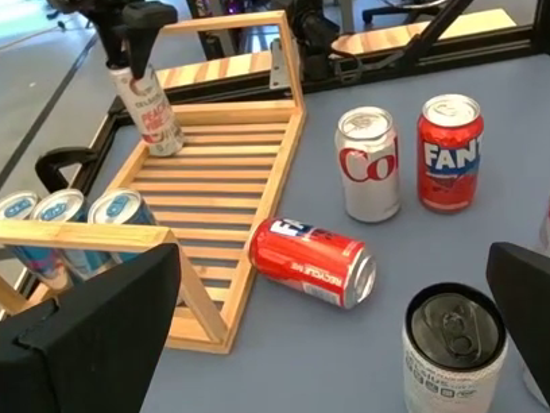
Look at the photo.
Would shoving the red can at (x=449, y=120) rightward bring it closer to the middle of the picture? No.
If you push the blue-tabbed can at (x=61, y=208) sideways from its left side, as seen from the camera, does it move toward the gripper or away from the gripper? Toward the gripper.
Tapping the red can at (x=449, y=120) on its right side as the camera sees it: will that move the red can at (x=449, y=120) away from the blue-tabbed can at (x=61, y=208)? No.
